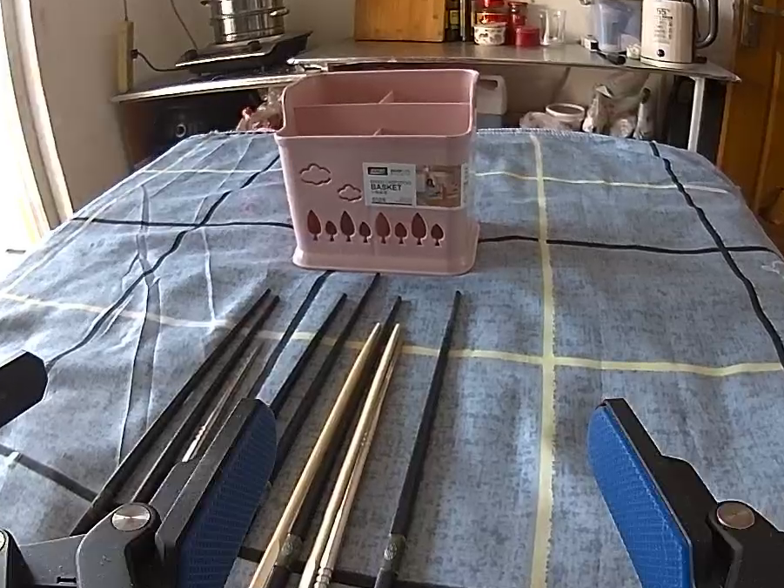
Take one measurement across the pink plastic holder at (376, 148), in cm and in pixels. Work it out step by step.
Physical size ≈ 14.3 cm
Edges: (283, 172), (472, 171)
Size in the image = √((472 - 283)² + (172 - 171)²) = 189 px
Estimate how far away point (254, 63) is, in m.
1.385
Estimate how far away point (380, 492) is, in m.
0.242
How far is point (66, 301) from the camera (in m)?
0.390
